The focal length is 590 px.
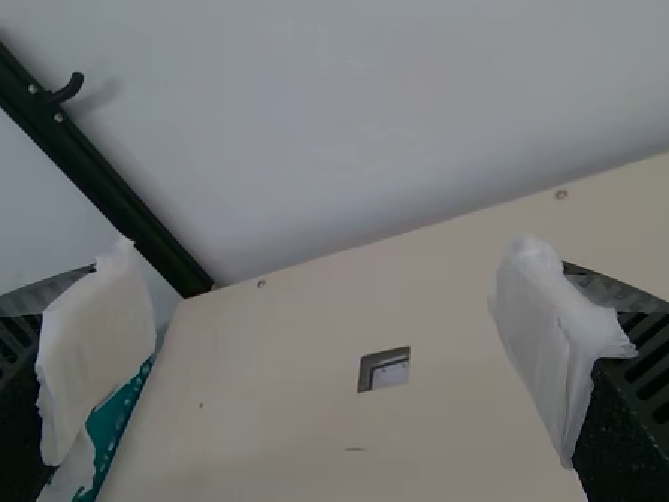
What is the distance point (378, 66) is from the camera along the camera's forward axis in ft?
2.332

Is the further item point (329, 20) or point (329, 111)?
point (329, 111)

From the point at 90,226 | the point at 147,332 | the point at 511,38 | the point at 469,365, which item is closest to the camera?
the point at 147,332

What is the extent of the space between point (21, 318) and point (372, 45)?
0.657m

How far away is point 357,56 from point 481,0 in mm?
152

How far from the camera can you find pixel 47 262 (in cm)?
101.2

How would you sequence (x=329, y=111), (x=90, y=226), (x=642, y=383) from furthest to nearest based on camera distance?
(x=90, y=226) > (x=329, y=111) > (x=642, y=383)

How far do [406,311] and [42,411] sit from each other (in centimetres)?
62.5

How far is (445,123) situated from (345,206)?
19.3 centimetres

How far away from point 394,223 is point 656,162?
350 millimetres

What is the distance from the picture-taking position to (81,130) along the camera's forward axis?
0.832 metres

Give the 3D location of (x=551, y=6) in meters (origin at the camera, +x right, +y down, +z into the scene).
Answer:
(0.236, -0.264, 0.637)

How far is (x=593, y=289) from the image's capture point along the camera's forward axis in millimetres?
97

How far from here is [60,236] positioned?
96.5cm

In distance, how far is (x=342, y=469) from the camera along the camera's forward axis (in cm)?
58.8

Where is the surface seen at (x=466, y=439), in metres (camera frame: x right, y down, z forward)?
(0.125, 0.179, 0.541)

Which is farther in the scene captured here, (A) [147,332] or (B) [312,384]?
(B) [312,384]

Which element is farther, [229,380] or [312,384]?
[229,380]

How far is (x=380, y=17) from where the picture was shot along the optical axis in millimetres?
672

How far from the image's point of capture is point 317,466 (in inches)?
23.78

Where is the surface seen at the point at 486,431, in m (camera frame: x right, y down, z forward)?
(0.143, 0.169, 0.538)

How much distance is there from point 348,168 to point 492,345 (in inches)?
13.04

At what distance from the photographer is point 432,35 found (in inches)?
26.62
